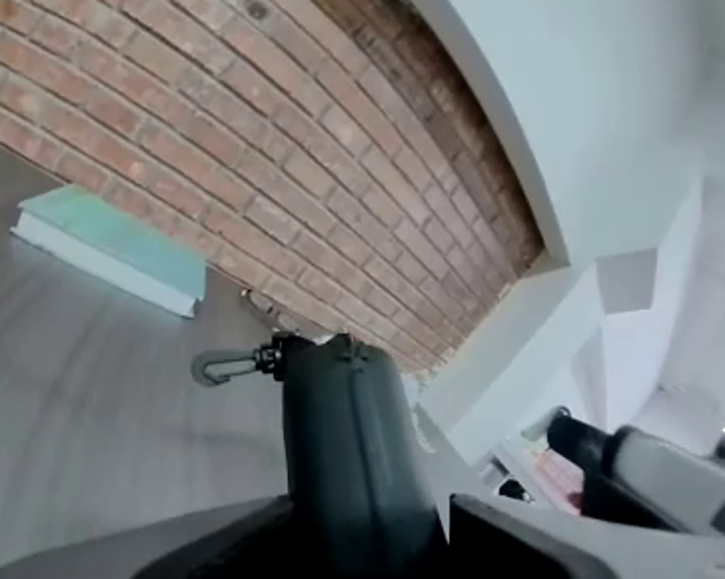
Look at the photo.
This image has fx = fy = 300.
The estimated depth of the case at (346, 448) from the camera is 0.10 meters.
Between the spot at pixel (210, 174) and the spot at pixel (634, 236), the one that lies farther from the camera is the spot at pixel (634, 236).
From where the picture was taken, the spot at pixel (244, 248) is about 0.62 meters away.
Seen from the camera, the spot at pixel (498, 432) lies further off than the spot at pixel (154, 460) by about 0.92 meters.
The spot at pixel (386, 298) appears at a camera distance of 0.83 meters.
The Euclidean distance from the case at (346, 448) to the spot at pixel (210, 174) measures 0.59 meters.
